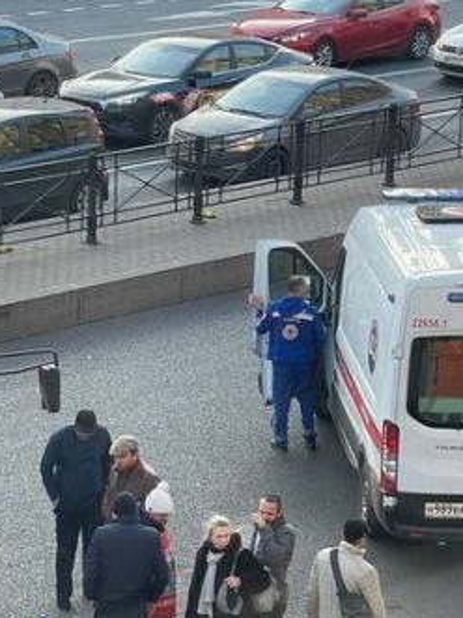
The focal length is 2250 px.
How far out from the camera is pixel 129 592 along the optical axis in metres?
12.3

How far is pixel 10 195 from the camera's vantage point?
919 inches

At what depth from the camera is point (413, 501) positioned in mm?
15242

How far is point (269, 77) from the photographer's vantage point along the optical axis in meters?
27.3

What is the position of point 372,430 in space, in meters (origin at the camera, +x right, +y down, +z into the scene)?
(0.98, 0.85, 15.65)

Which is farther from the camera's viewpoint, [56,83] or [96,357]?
[56,83]

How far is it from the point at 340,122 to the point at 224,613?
14404mm

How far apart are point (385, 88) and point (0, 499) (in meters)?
12.6

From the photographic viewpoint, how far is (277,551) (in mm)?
13011

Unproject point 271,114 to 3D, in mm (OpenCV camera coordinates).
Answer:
(469, -2268, 26442)

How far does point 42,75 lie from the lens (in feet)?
101

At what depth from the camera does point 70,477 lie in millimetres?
14273

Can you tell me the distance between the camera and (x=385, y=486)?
50.1 feet

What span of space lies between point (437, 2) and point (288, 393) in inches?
842

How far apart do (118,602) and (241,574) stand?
755 mm

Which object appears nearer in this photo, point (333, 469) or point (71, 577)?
point (71, 577)

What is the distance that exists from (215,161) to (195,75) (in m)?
4.02

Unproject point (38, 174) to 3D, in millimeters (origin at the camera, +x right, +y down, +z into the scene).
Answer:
(-2040, -1417, 23786)

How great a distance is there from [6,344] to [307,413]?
378 cm

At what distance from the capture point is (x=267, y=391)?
17.8 metres

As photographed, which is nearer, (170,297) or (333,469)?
(333,469)

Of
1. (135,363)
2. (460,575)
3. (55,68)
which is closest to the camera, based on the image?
(460,575)

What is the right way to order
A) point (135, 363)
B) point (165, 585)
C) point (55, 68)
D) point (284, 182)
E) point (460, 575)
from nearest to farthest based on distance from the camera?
1. point (165, 585)
2. point (460, 575)
3. point (135, 363)
4. point (284, 182)
5. point (55, 68)
